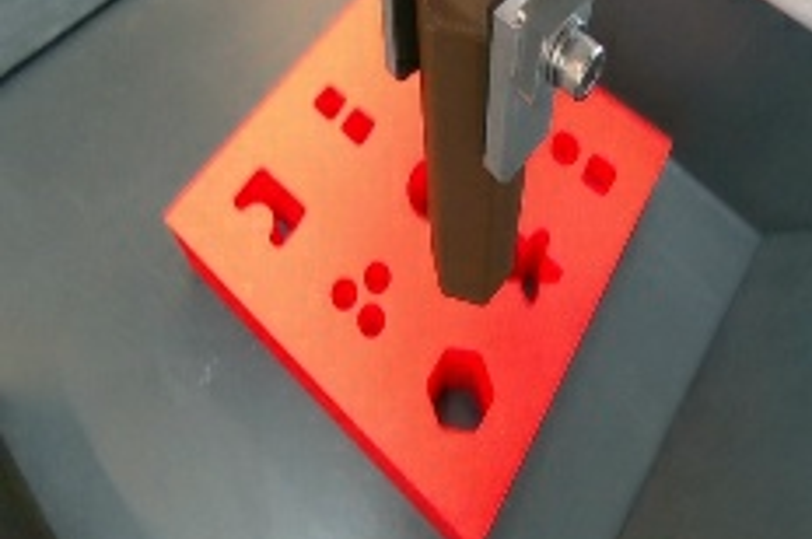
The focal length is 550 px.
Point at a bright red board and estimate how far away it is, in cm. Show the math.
Pixel: (306, 222)
Opposite edges: (213, 164), (576, 345)
Apparent span = √((576 - 213)² + (345 - 164)²) = 406 px
True span ≈ 23.4 cm
Distance = focal length × true span / apparent span = 550 × 23.4 / 406 = 31.7 cm
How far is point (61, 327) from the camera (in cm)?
34.9
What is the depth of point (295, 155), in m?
0.346
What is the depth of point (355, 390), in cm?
28.8
